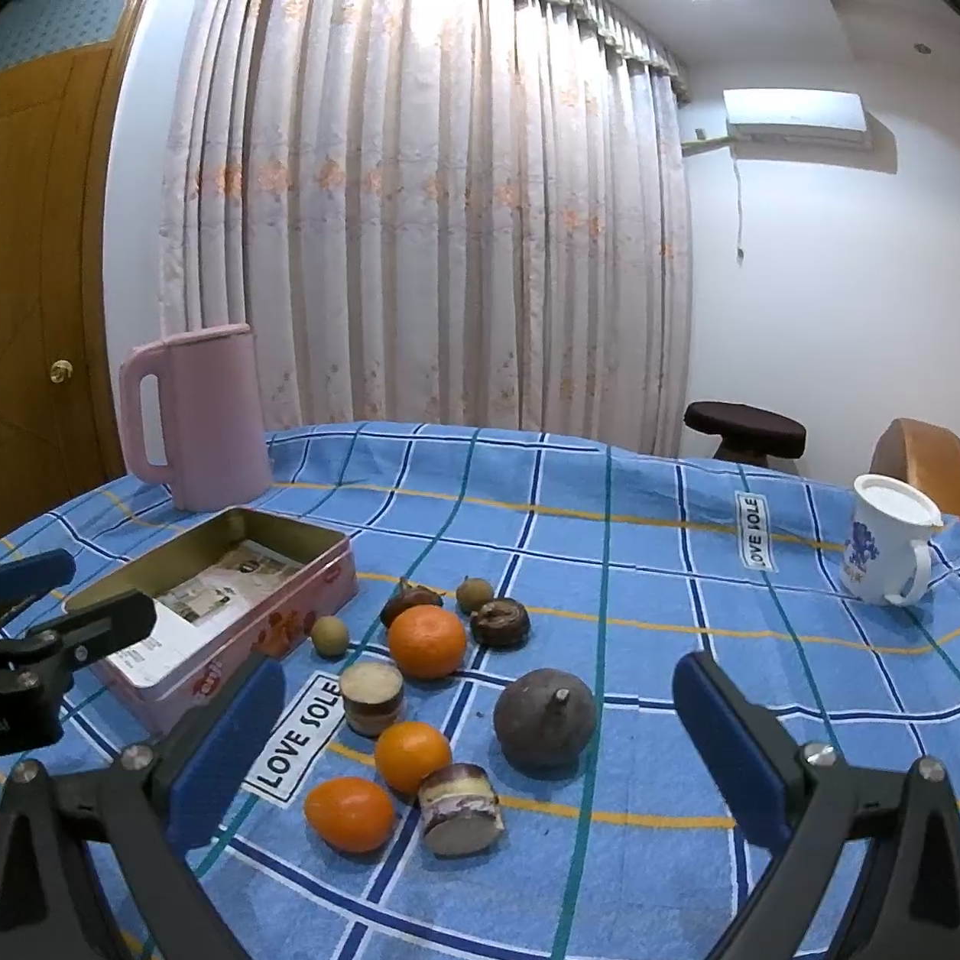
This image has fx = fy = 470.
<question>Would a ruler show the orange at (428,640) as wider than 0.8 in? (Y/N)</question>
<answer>Y.</answer>
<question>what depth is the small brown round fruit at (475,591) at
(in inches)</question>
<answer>The camera is 13.0 in from the small brown round fruit at (475,591).</answer>
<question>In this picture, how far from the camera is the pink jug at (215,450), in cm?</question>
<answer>48.6 cm or so.</answer>
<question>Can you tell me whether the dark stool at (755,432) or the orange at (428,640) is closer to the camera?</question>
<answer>The orange, I think.</answer>
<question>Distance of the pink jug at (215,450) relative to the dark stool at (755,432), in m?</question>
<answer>Somewhere around 2.034 m.</answer>
